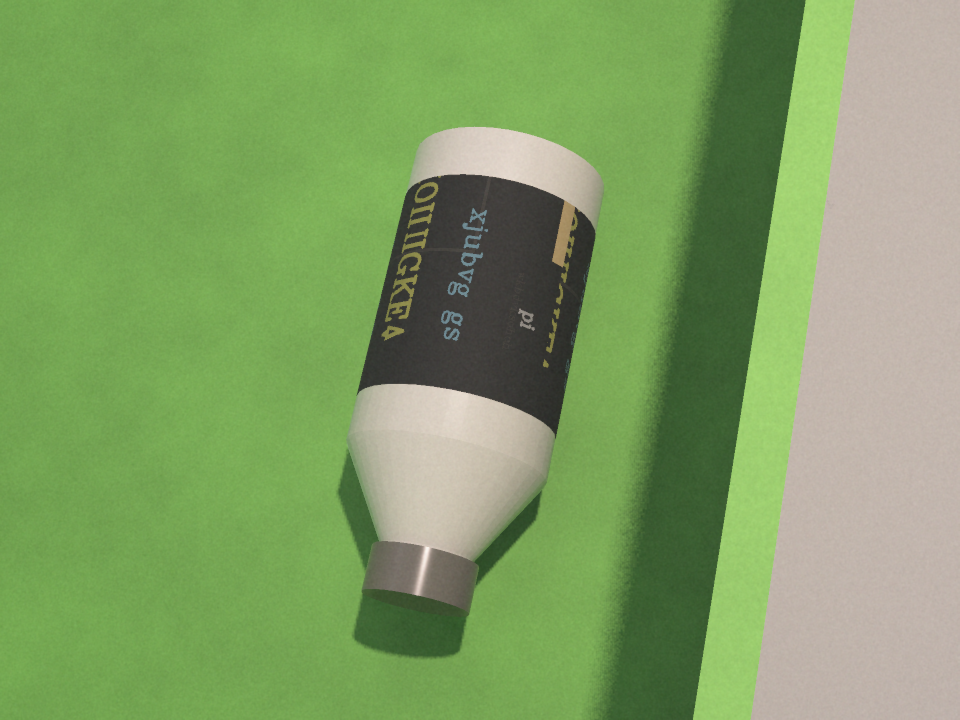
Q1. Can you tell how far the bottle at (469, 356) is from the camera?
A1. Depth: 15.1in.

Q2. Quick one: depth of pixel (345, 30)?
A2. 19.3in, roughly.

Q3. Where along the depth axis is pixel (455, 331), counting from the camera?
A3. It's 15.1in away.

